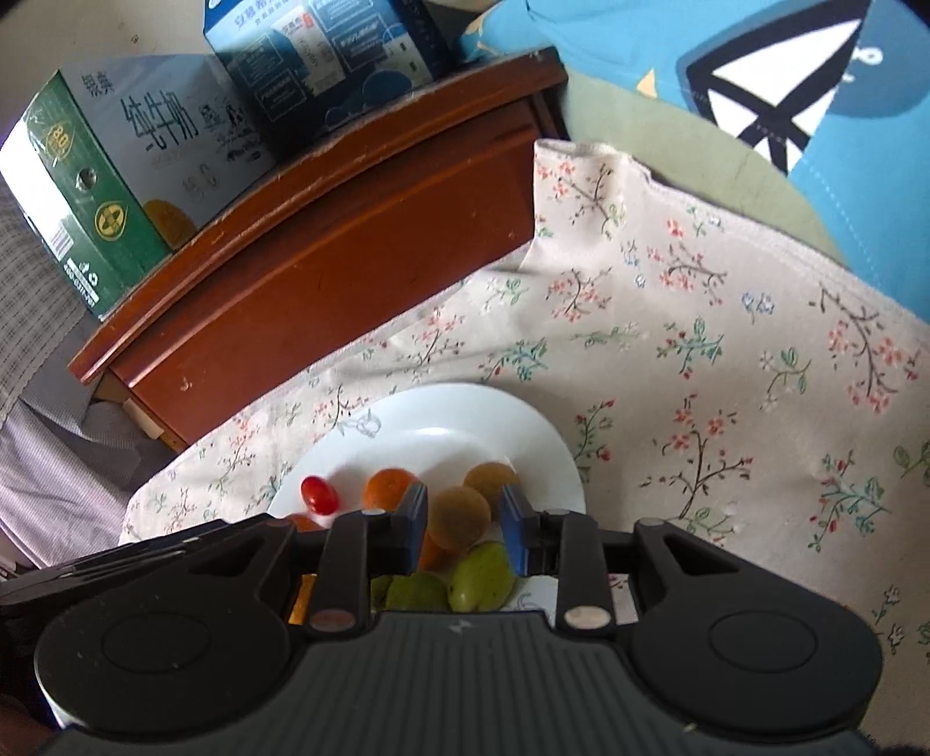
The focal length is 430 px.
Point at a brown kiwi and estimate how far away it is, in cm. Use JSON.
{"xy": [460, 513], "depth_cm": 17.7}
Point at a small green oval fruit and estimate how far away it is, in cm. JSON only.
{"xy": [482, 578], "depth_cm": 16.6}
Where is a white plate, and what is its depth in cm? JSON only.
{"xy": [434, 431], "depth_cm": 26.1}
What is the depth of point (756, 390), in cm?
18.4
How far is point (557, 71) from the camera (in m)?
0.240
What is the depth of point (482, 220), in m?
0.319
